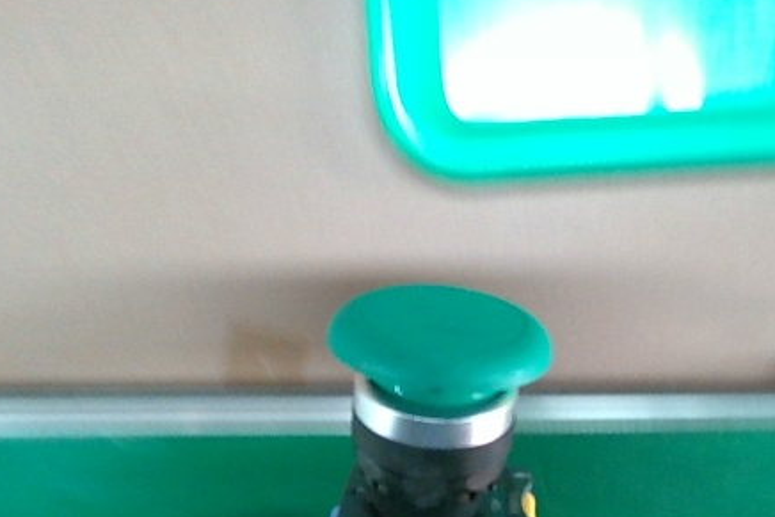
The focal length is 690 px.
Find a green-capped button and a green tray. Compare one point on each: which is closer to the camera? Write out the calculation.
Green-capped button: at (438, 347), depth ≈ 12.3 cm
Green tray: at (560, 36), depth ≈ 22.9 cm
Depths: 12.3 < 22.9
Answer: green-capped button
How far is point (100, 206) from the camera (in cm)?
23.8
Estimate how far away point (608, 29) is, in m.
0.23
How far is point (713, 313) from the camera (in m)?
0.25
